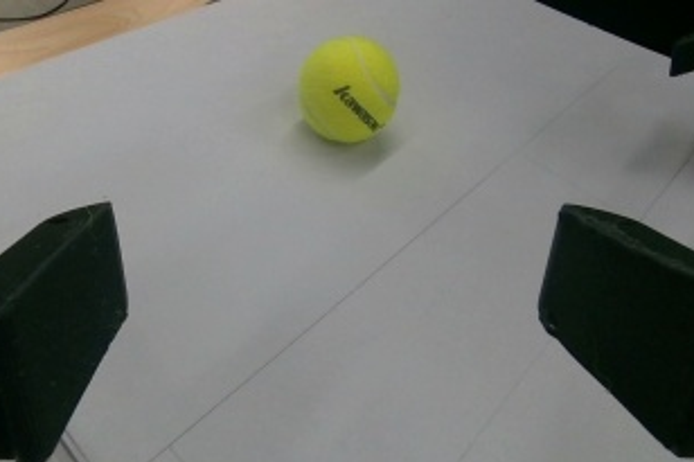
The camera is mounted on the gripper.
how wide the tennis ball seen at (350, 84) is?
6.1 centimetres
